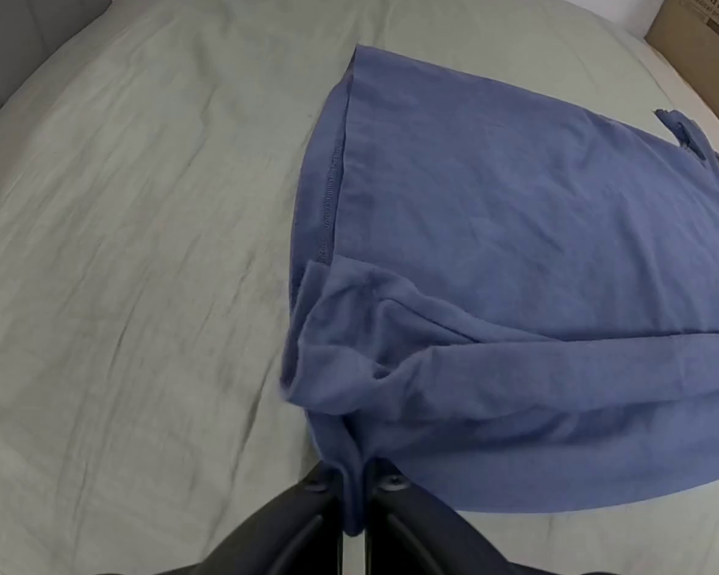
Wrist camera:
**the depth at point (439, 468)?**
13.1 cm

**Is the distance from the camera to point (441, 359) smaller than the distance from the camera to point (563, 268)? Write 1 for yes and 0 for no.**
1

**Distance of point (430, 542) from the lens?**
5.9 cm

